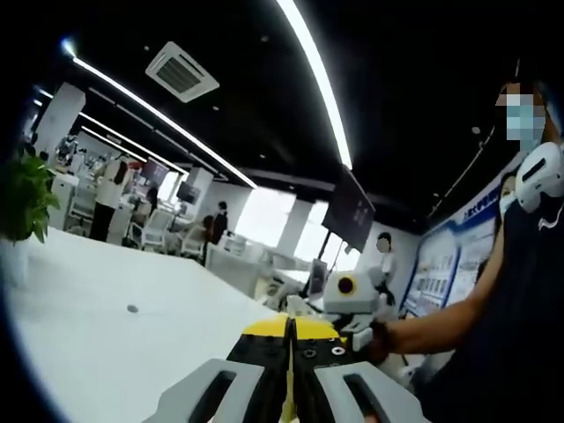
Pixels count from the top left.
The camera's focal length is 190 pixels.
Input: From the camera, how far is the hanging monitor near x=351, y=211, in cm? A rough figure will do. Write numbers in words.
Output: one hundred six centimetres
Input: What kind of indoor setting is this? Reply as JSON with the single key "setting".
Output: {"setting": "office"}
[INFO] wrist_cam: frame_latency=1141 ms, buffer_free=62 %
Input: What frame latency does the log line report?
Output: The log line reports a frame latency of 1141 ms.
Input: Answer this for the image: the spot at pixel x=422, y=246 closer to the camera than the spot at pixel x=308, y=86? Write 1 for yes and 0 for no.
Output: 0
Input: Distance of the spot at pixel x=274, y=97 from the lens, in cm? A rough figure will do. Write numbers in words.
Output: two hundred four centimetres
Input: The spot at pixel x=187, y=172 — depth, in cm? A rough figure will do. Write numbers in words.
Output: five hundred ninety-four centimetres
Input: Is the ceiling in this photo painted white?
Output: No, the ceiling is black.
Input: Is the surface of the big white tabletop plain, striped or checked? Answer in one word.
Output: Plain
